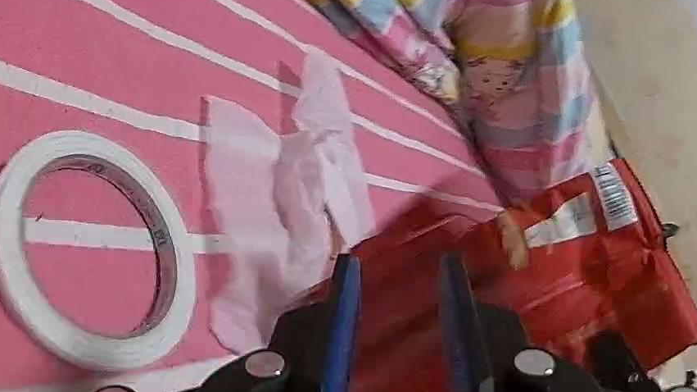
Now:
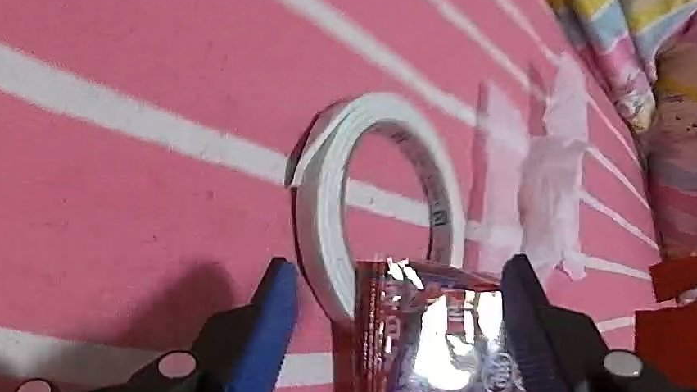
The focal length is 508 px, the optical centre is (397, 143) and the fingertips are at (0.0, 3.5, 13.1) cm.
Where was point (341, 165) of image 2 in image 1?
[16, 208]
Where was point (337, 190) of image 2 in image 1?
[15, 232]
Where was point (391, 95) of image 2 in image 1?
[74, 131]
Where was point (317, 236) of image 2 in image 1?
[4, 277]
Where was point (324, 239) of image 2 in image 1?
[10, 278]
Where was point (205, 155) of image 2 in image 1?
out of view
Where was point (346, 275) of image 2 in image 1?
[41, 308]
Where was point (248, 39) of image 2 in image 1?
out of view
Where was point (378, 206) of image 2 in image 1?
[85, 240]
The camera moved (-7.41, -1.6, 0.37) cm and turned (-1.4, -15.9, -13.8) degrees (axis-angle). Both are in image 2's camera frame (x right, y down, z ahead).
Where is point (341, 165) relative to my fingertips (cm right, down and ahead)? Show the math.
In image 1: (16, 208)
Lens distortion: too large to triangulate
Depth ~ 17.2 cm
Right of the camera = (x - centre x) * depth / focal length = (341 - 397) * 17.2 / 508 = -1.9 cm
Down from the camera = (y - centre y) * depth / focal length = (165 - 143) * 17.2 / 508 = 0.7 cm
Offset = (right, down, depth) - fingertips = (-1.9, 0.7, 17.2) - (0.0, 3.5, 13.1) = (-1.9, -2.8, 4.1) cm
Would the fingertips close on that exact spot? no
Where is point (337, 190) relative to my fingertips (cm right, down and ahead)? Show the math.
In image 1: (15, 232)
Lens distortion: too large to triangulate
Depth ~ 16.7 cm
Right of the camera = (x - centre x) * depth / focal length = (337 - 397) * 16.7 / 508 = -2.0 cm
Down from the camera = (y - centre y) * depth / focal length = (190 - 143) * 16.7 / 508 = 1.5 cm
Offset = (right, down, depth) - fingertips = (-2.0, 1.5, 16.7) - (0.0, 3.5, 13.1) = (-2.0, -2.0, 3.6) cm
Would the fingertips close on that exact spot? no
